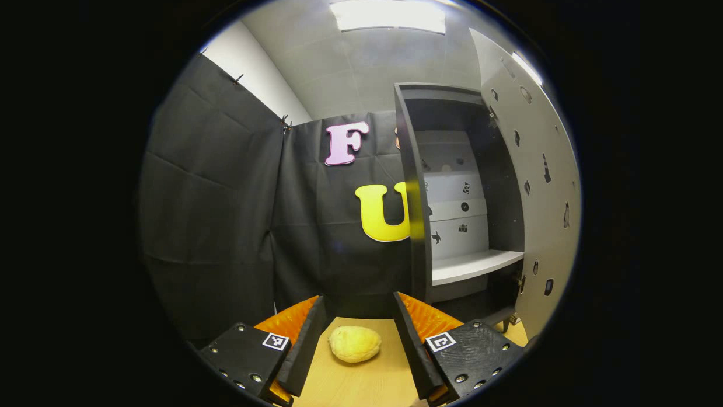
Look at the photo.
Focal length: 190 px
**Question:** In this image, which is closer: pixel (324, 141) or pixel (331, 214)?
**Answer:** Pixel (331, 214).

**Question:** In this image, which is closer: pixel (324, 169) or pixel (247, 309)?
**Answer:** Pixel (247, 309).

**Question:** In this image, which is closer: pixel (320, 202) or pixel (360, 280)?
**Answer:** Pixel (360, 280).

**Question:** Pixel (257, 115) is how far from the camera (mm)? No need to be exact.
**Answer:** 1048 millimetres.

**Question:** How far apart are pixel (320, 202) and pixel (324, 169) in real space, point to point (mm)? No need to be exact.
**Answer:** 244 millimetres.

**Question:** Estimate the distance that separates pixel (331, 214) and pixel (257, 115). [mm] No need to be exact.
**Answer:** 994 millimetres.

